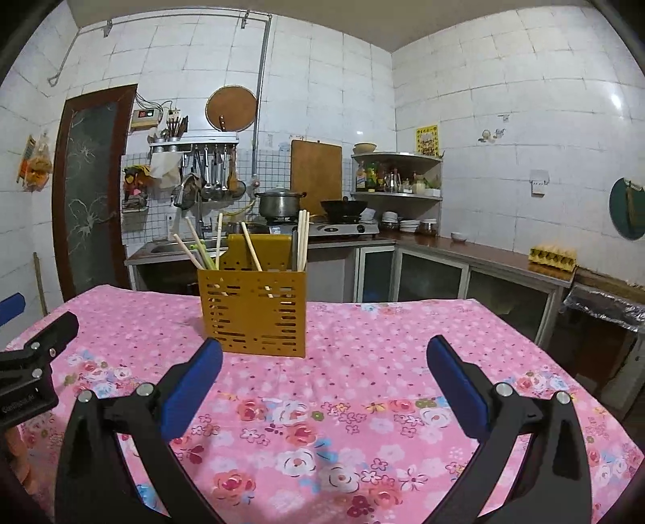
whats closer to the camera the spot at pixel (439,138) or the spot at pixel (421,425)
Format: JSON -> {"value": "spot at pixel (421,425)"}
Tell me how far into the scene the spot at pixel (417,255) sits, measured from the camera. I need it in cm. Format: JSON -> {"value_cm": 140}
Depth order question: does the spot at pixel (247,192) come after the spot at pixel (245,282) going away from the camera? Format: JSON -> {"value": true}
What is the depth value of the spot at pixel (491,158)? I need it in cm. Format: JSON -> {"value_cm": 133}
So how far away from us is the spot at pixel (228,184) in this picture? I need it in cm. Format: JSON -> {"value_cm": 145}
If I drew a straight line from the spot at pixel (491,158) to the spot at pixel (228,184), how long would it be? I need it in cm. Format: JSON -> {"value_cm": 180}
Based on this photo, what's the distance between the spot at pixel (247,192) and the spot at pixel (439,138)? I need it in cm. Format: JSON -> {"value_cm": 157}
